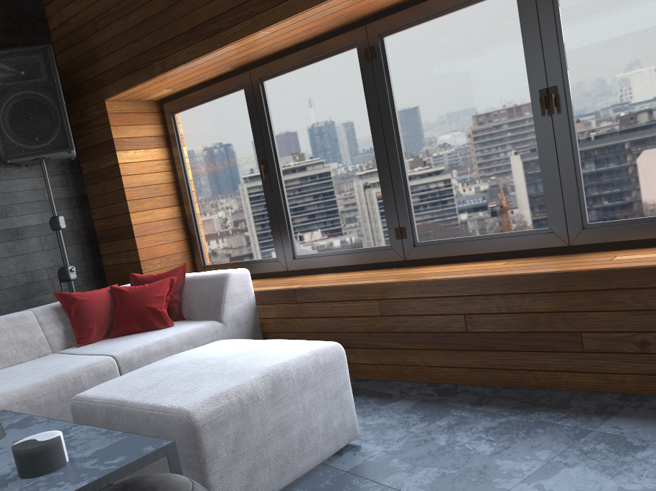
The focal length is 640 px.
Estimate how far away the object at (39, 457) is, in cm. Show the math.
Edges: (14, 461), (66, 447)
True size ≈ 14.5 cm
Size in pixels = sqrt((66 - 14)^2 + (461 - 447)^2) = 54 px
Depth = focal length * true size / size in pixels = 640 * 14.5 / 54 = 171.9 cm
